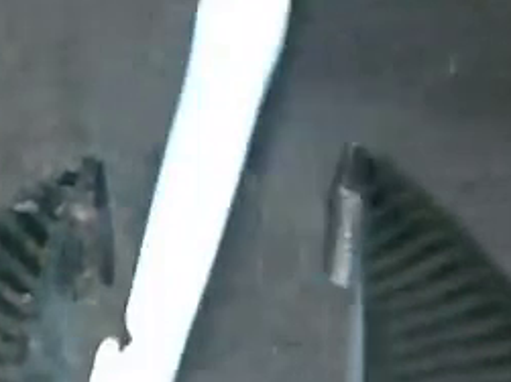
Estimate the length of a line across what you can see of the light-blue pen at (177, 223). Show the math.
Real size ≈ 1.2 cm
Opposite edges: (149, 215), (223, 236)
Size in pixels = √((223 − 149)² + (236 − 215)²) = 77 px
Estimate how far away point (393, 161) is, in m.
0.143
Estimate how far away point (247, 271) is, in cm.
15.6
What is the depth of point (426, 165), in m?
0.143
